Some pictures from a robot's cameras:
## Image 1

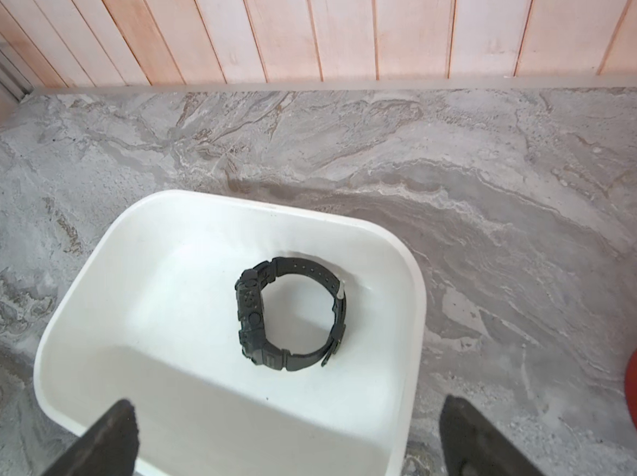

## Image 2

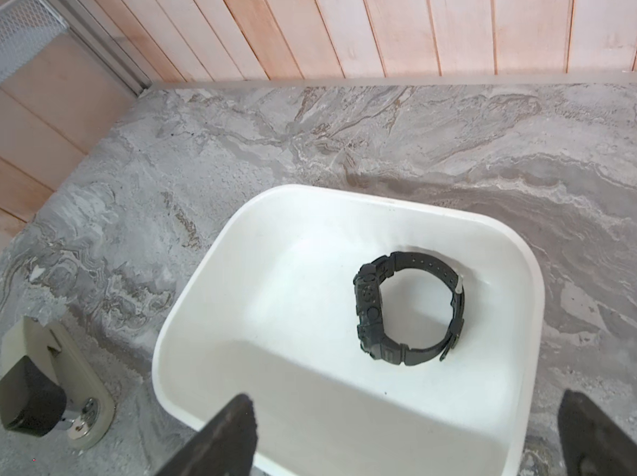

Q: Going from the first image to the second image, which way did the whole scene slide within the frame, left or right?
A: right
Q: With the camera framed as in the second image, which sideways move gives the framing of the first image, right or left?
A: right
